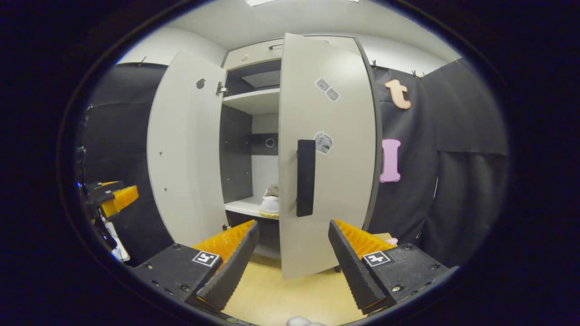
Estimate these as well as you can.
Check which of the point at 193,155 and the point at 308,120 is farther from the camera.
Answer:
the point at 193,155
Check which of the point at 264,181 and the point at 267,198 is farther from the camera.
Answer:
the point at 264,181
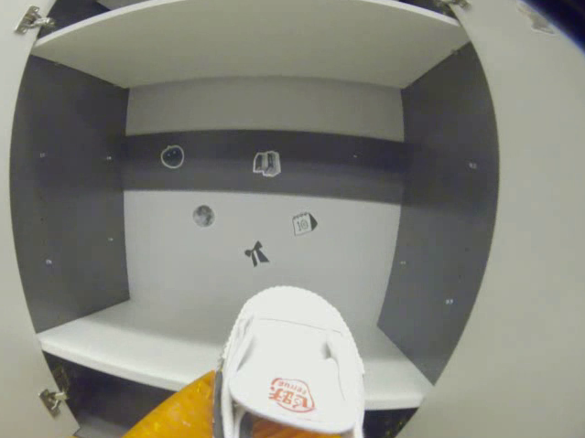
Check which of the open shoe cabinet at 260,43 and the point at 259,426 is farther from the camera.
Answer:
the open shoe cabinet at 260,43
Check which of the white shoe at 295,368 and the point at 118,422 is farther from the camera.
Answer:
the point at 118,422
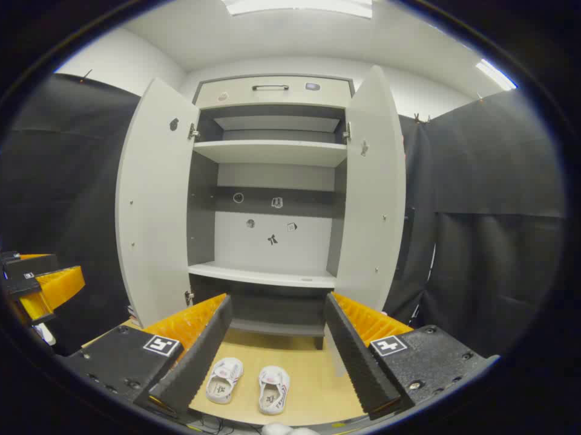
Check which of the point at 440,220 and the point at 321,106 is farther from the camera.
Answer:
the point at 440,220
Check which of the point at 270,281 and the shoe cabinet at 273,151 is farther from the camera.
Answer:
the shoe cabinet at 273,151
